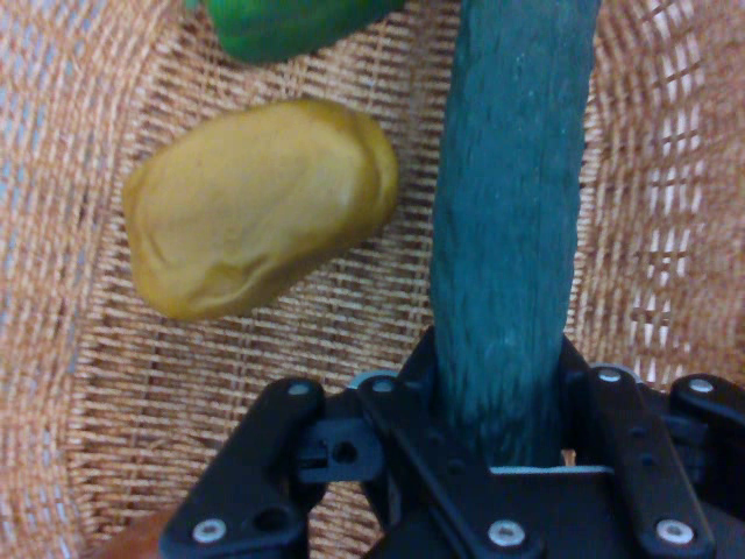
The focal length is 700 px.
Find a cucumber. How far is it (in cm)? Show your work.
Pixel: (513, 140)
Opposite edges: (434, 223), (576, 235)
Size in the image = sqrt((576 - 434)^2 + (235 - 223)^2) = 143 px
Physical size: about 3.3 cm
Distance = focal length * physical size / size in the image = 700 * 3.3 / 143 = 16.2 cm
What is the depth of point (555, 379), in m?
0.165
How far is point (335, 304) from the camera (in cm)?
24.3
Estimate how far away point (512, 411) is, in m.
0.161
